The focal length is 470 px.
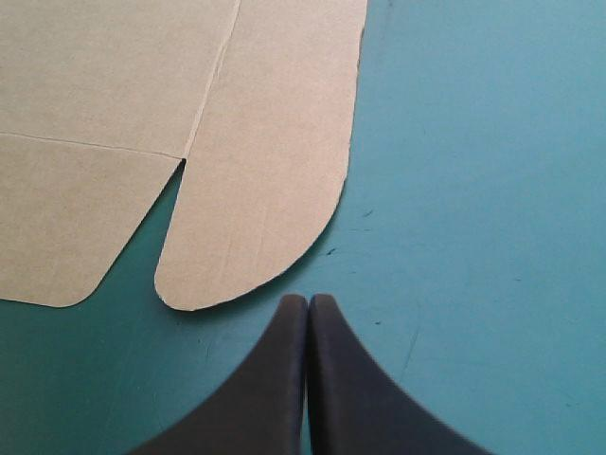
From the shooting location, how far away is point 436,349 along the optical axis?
0.760ft

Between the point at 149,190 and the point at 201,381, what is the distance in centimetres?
11.0

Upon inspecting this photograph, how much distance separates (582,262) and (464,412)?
0.105 metres

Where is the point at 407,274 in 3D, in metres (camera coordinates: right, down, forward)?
(0.056, 0.037, 0.249)

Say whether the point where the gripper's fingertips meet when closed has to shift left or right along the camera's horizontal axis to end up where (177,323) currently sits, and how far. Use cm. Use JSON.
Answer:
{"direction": "left", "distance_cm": 6.4}

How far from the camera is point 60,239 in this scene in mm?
256

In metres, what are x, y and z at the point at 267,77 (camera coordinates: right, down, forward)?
(-0.023, -0.084, 0.309)

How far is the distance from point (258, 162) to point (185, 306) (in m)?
0.093

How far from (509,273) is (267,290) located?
0.422 feet

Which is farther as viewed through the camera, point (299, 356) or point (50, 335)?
point (50, 335)

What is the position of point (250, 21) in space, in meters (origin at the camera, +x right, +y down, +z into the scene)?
(-0.036, -0.130, 0.332)

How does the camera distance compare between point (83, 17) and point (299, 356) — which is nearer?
point (299, 356)

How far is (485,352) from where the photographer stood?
23.1 centimetres

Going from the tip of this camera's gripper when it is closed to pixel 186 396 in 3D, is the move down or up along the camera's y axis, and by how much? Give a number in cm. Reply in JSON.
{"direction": "down", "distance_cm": 5.8}

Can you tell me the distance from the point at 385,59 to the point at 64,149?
8.35 inches

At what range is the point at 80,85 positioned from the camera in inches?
11.91

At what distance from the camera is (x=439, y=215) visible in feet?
0.868

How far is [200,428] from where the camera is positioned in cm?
6.4

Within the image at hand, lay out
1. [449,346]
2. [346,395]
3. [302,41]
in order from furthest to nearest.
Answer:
[302,41], [449,346], [346,395]

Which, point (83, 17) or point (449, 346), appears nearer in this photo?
point (449, 346)

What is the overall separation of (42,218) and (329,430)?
24.7 centimetres

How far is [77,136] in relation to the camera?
286 mm

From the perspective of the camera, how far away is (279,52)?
0.319 metres

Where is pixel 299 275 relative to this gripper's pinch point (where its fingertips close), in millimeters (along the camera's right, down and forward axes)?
(-3, 5, 126)

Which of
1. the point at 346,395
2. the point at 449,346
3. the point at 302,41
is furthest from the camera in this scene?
the point at 302,41

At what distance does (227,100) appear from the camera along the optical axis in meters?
0.298

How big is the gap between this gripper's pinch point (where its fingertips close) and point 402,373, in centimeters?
12.4
